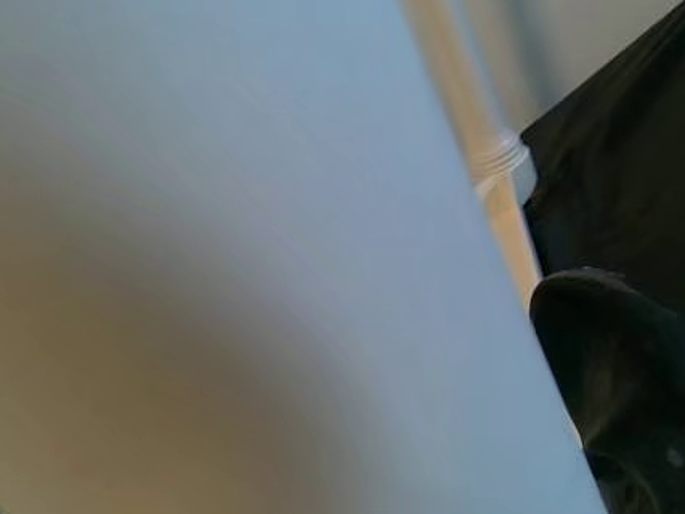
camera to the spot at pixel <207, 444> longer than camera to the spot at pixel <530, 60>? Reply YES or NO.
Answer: NO
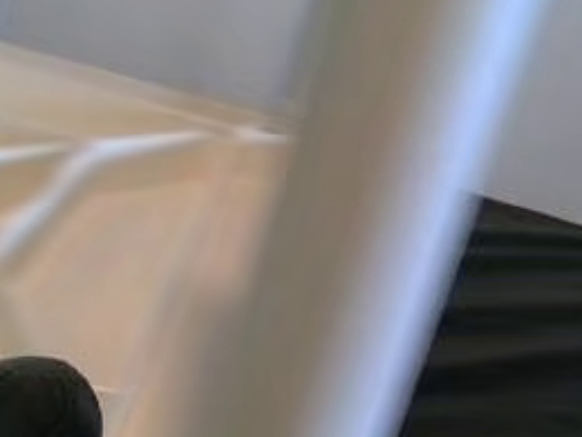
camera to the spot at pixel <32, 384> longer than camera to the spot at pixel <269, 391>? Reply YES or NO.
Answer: NO
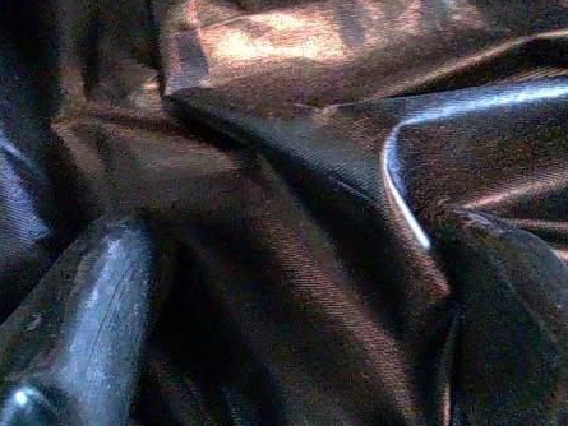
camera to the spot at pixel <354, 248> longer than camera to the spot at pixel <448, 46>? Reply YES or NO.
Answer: NO
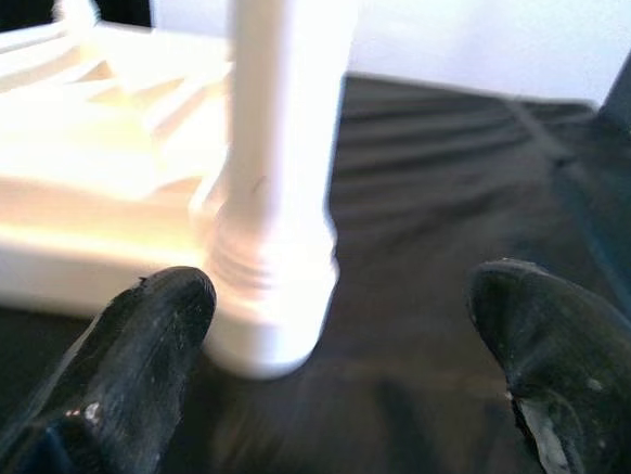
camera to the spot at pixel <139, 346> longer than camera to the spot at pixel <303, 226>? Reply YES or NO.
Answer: NO
